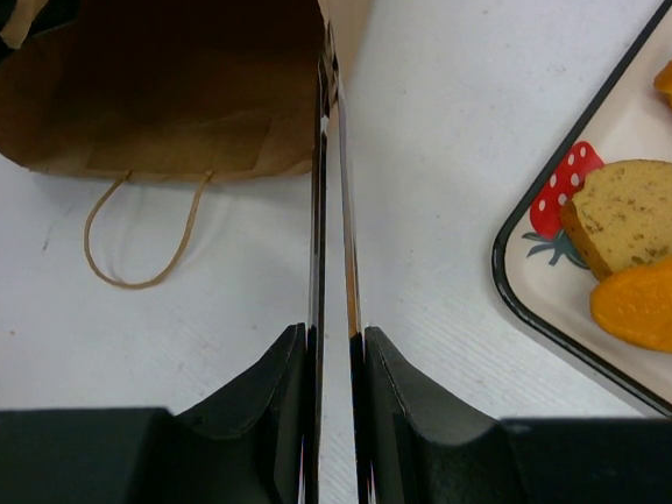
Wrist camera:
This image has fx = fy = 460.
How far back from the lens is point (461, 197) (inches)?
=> approx. 12.5 in
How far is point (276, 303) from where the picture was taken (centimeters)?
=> approx. 31.5 cm
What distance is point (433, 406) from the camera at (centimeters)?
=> approx. 8.3 cm
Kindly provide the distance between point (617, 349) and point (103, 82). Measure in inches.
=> approx. 16.5 in
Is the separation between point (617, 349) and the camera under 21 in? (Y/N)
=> Y
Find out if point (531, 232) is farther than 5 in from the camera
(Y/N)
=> Y
